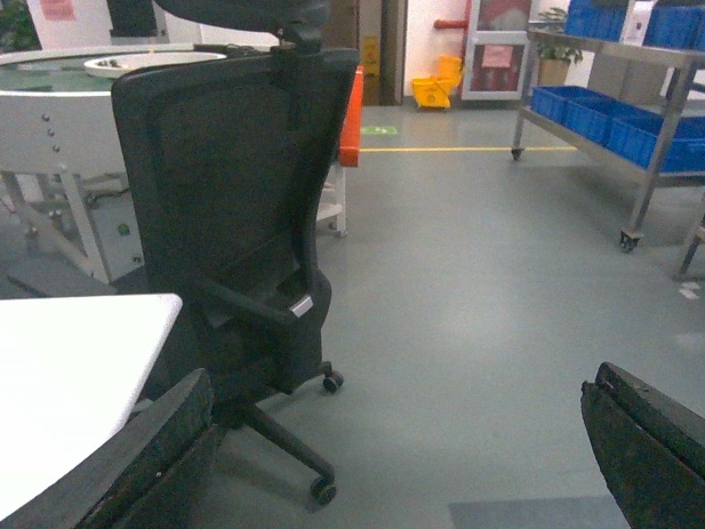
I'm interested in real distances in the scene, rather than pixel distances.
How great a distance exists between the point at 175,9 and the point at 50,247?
212.4cm

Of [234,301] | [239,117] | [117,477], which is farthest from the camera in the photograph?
[234,301]

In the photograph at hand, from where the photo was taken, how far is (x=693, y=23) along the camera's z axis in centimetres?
212.2

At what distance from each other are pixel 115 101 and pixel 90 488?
1.806ft

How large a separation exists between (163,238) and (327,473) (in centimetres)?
74.2

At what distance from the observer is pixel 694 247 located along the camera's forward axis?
75.92 inches

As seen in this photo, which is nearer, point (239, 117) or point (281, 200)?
point (239, 117)

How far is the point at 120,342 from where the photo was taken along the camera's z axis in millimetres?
503

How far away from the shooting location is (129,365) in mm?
472

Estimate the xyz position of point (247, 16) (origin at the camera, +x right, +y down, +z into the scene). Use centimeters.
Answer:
(-13.7, -32.5, 61.1)

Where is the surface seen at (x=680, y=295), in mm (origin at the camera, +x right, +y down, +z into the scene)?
(1390, 131, 1912)

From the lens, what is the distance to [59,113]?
133.8cm

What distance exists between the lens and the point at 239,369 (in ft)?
2.926

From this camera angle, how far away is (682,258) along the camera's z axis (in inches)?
77.40

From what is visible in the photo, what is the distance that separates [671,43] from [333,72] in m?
2.251

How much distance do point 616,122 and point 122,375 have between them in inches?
102.02

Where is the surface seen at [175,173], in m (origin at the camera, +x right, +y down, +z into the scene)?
(-0.233, -0.121, 0.617)

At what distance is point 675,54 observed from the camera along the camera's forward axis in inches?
73.95

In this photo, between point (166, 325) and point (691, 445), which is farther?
point (166, 325)

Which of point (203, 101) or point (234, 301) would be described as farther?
point (234, 301)

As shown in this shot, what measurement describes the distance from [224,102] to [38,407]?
0.416m

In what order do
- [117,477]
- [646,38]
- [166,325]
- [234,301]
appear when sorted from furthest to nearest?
[646,38] → [234,301] → [166,325] → [117,477]

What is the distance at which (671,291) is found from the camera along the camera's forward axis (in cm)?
193.0
